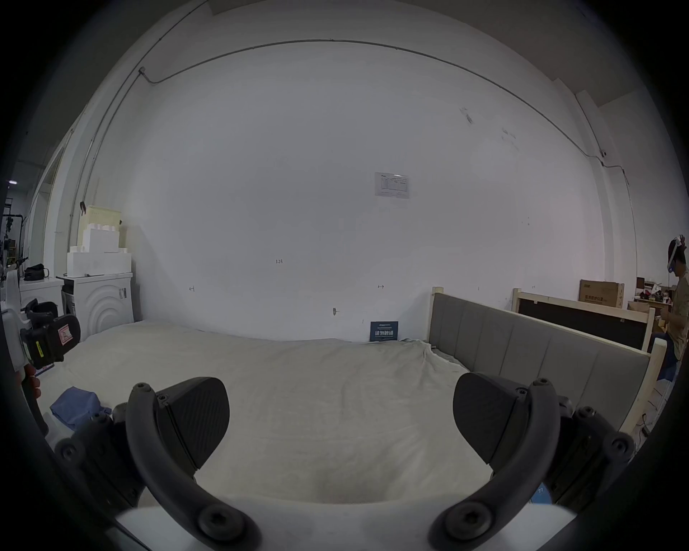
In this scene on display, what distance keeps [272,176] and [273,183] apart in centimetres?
4.6

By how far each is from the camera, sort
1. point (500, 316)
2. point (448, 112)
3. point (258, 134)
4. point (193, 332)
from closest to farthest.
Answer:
point (500, 316) < point (193, 332) < point (258, 134) < point (448, 112)

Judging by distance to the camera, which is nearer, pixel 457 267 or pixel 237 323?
pixel 237 323

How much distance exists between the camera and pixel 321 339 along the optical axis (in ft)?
3.893

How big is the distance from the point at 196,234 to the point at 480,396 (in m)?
1.533

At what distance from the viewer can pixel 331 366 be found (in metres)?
0.843

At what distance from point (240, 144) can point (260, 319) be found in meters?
1.198

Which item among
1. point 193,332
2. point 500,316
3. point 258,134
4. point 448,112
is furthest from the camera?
point 448,112

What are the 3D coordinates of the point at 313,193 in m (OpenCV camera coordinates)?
(-0.191, -0.499, 1.164)

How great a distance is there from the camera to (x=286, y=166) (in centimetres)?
114.1

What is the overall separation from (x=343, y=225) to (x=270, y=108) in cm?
108.1

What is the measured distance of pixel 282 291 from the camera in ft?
3.872

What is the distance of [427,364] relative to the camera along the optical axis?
81.2 centimetres

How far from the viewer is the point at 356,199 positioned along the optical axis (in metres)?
1.183

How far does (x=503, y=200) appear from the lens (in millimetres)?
1251

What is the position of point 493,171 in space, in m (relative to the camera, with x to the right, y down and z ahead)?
(1.212, -0.858, 1.233)

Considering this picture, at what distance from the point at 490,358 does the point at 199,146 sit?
7.005 ft

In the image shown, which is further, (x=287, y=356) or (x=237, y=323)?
(x=237, y=323)

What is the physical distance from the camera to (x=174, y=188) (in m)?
1.087

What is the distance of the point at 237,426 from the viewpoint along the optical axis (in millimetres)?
410

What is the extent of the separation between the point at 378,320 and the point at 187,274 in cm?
132.2

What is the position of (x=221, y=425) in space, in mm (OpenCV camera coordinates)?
(-56, 67, 64)

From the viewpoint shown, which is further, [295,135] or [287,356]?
[295,135]
